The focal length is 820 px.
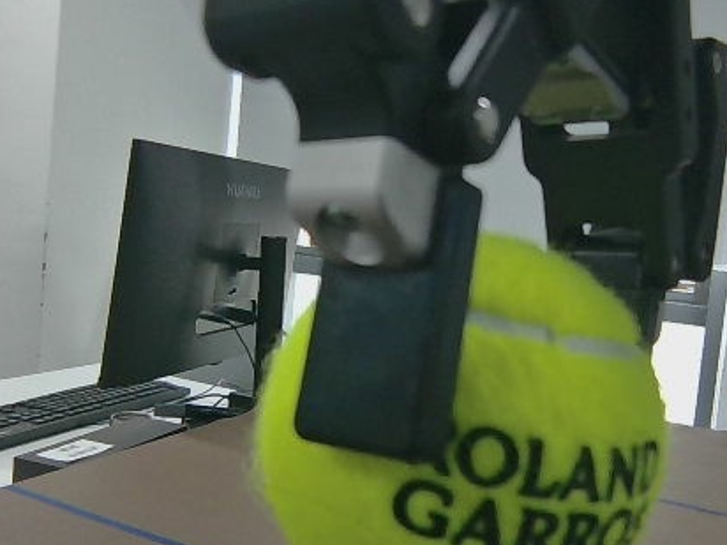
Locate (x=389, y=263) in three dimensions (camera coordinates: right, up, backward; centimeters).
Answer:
(0.4, 0.1, -12.0)

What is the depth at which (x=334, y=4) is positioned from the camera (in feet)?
0.341

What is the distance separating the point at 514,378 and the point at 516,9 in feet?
0.192

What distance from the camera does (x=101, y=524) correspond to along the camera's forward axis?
0.720 metres

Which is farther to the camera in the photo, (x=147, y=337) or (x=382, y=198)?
(x=147, y=337)

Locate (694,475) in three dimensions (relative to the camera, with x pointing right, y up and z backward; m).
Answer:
(0.408, -0.251, -0.979)

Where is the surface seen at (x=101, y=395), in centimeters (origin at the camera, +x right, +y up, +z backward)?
(-45.4, -21.5, -147.0)

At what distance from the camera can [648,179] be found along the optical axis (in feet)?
0.623

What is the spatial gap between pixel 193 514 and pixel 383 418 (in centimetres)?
68.9

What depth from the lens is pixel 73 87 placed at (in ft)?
7.799

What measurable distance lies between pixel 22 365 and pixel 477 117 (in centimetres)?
248.8

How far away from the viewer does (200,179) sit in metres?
1.182

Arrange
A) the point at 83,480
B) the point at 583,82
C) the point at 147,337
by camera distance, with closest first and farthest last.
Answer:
the point at 583,82 → the point at 83,480 → the point at 147,337

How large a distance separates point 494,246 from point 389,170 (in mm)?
34

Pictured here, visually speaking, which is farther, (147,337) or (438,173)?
(147,337)

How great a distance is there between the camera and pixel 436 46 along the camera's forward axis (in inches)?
4.80

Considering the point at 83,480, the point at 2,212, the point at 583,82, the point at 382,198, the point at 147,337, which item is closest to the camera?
the point at 382,198

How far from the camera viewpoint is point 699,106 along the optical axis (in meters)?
0.196

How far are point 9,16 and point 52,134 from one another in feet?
1.206

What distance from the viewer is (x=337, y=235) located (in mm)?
118

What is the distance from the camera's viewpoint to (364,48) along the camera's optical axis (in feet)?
0.353

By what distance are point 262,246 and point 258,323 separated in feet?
0.390
